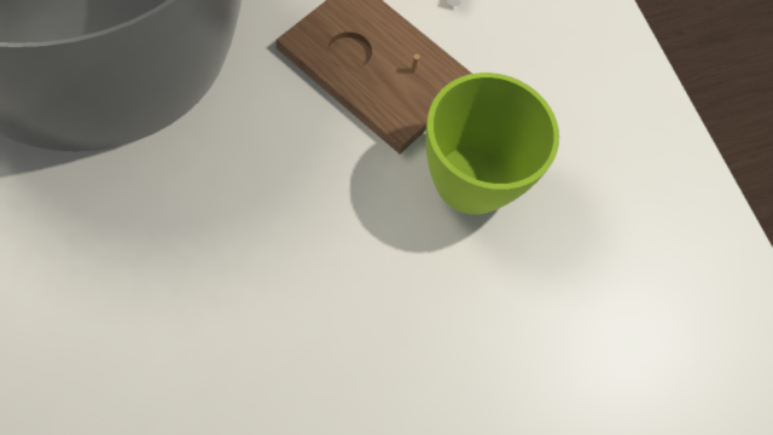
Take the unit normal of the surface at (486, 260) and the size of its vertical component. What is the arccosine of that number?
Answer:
About 0 deg.
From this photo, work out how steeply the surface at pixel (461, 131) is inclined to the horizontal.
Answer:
About 73 deg.
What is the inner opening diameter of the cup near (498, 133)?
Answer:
About 0.08 m.
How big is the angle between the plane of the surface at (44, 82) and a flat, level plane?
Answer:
About 89 deg.
